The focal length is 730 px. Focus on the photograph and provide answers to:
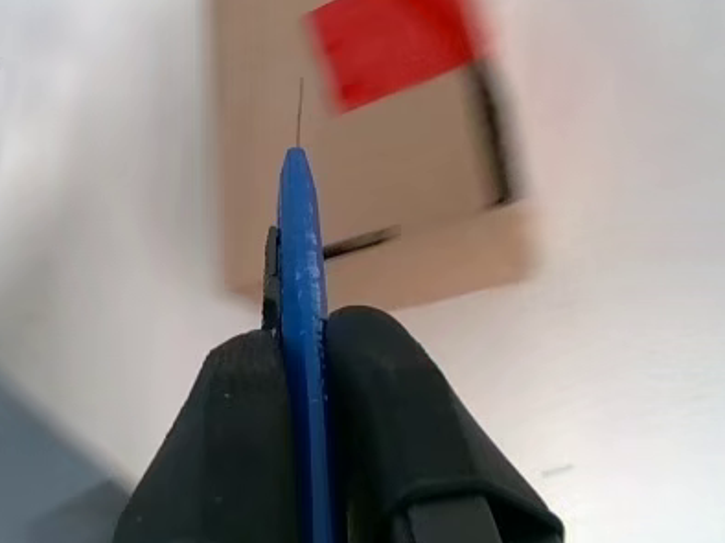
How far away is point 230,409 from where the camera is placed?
6.7cm

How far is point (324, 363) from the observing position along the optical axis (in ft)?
0.265

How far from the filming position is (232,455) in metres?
0.062

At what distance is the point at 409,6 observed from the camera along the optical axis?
216 mm

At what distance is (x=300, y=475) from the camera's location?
0.070 meters

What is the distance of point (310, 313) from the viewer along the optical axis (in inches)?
3.40

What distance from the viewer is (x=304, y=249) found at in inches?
3.76

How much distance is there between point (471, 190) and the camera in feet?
0.627
